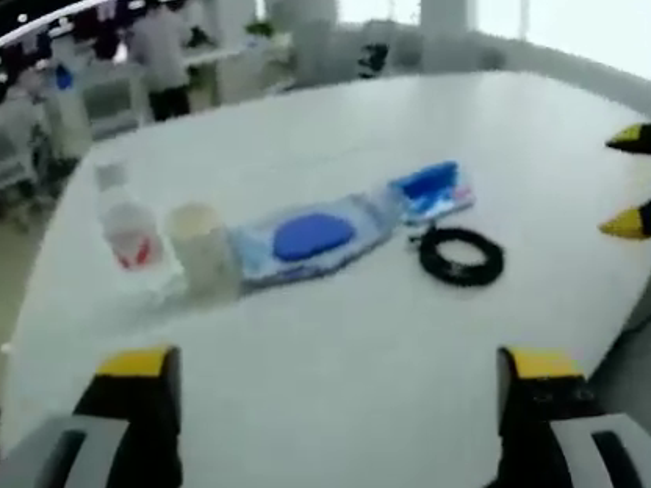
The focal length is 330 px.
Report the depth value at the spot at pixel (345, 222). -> The depth is 45.0 cm.
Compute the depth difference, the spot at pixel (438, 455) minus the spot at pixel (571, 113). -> My estimate is -73.7 cm.
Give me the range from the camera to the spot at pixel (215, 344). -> It's about 31.5 cm away.
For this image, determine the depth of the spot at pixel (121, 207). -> Depth: 28.4 cm.
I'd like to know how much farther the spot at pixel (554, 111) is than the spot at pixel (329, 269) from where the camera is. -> By about 56.1 cm.
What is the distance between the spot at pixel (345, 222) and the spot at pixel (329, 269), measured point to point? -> Looks like 8.4 cm.
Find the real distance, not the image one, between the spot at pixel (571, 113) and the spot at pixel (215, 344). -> They're about 137.1 cm apart.
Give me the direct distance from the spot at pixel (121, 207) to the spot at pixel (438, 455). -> Straight line: 36.0 cm.
